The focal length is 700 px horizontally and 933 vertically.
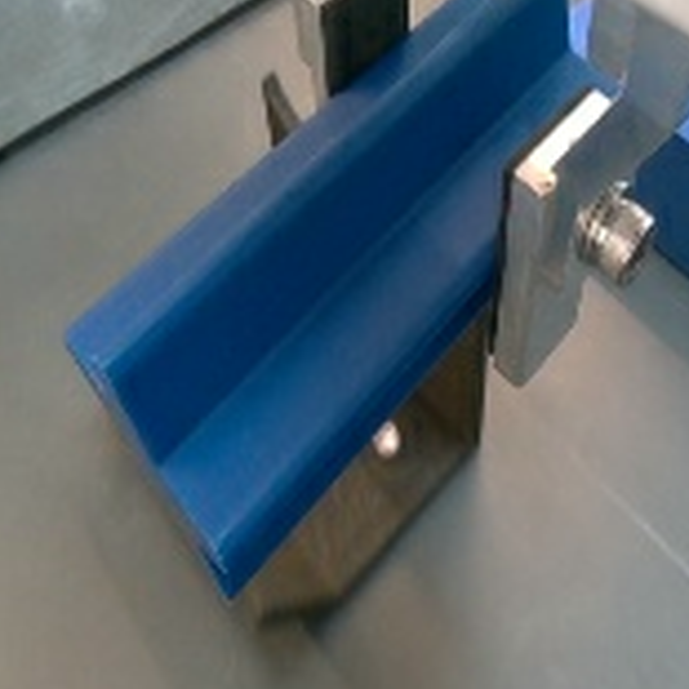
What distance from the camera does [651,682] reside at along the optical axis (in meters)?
0.225

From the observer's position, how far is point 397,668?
238 mm

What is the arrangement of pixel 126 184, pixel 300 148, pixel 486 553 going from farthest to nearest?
pixel 126 184, pixel 486 553, pixel 300 148

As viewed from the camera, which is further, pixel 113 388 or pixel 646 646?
pixel 646 646

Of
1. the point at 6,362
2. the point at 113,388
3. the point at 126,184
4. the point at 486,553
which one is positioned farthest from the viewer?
the point at 126,184

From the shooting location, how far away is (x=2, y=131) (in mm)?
391

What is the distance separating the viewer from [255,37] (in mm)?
434

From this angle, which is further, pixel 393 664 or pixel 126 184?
pixel 126 184

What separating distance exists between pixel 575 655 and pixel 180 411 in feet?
0.568

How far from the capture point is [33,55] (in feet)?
1.304

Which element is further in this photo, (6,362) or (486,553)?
(6,362)

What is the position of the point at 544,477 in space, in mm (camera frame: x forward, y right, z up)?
(268, 79, -40)

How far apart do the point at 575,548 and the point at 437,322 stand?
15.6cm

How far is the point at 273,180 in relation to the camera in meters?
0.128

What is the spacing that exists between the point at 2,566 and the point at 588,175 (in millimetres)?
250

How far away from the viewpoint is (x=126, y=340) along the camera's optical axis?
11.2 centimetres

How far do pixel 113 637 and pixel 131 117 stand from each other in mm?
233

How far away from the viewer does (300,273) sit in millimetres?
128

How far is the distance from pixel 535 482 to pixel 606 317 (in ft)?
0.245

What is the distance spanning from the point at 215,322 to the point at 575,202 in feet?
0.205

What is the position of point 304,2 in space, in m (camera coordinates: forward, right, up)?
(0.146, -0.008, 0.053)

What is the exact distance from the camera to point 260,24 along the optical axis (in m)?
0.440

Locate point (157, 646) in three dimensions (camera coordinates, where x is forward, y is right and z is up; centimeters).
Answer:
(25.2, -6.7, -8.2)
